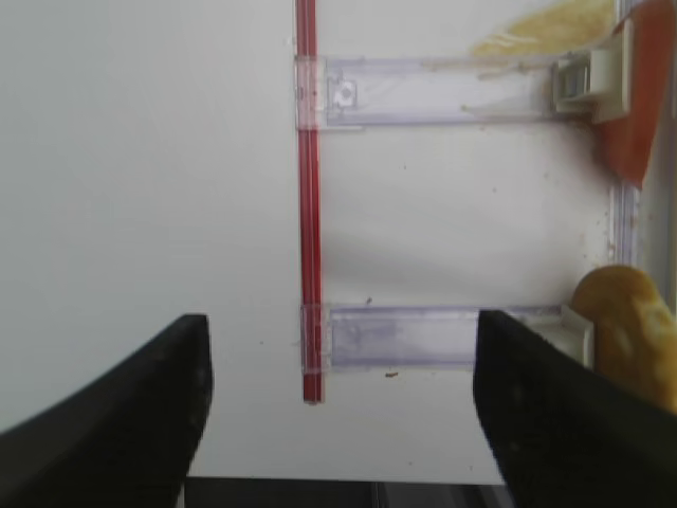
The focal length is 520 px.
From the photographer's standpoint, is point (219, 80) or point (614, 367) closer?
point (614, 367)

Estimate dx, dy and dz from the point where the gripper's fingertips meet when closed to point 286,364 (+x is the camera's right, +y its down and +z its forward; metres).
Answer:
(-0.031, 0.048, 0.173)

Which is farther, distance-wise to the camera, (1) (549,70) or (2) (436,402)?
(2) (436,402)

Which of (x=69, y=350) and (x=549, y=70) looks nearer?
(x=549, y=70)

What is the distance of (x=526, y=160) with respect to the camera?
0.276m

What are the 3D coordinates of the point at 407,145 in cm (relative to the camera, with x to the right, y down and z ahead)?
(3.7, -4.5, 27.9)

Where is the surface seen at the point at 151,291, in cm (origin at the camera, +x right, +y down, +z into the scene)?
(-10.6, 3.5, 29.5)

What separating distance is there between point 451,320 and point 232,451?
0.482 ft

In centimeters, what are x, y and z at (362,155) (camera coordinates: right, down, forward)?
(1.2, -4.1, 28.0)

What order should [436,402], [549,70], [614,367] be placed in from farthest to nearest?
[436,402] > [549,70] > [614,367]

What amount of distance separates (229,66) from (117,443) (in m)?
0.238

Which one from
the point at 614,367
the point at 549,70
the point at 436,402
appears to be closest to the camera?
the point at 614,367

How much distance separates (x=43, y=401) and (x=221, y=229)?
14.8cm

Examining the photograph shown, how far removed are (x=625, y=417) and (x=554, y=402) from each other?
11 mm

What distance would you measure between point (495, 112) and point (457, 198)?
0.049 m

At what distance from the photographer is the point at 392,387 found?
0.292 meters

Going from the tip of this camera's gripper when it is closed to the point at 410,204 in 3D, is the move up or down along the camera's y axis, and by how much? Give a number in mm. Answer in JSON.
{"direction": "up", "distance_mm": 42}

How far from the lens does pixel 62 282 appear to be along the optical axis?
0.975 ft

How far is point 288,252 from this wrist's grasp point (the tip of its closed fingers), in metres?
0.170

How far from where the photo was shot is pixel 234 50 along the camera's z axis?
0.279 meters

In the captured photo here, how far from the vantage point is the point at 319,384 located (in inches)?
11.58

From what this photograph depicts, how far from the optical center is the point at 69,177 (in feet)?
0.954

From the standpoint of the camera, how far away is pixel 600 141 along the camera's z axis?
27.2cm

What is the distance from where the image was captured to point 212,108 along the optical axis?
28.2 cm

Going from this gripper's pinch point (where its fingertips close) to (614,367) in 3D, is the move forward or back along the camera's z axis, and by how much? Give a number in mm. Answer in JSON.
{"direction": "forward", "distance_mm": 99}

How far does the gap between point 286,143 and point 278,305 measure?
3.55 inches

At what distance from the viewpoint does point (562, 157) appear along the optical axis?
0.274 meters
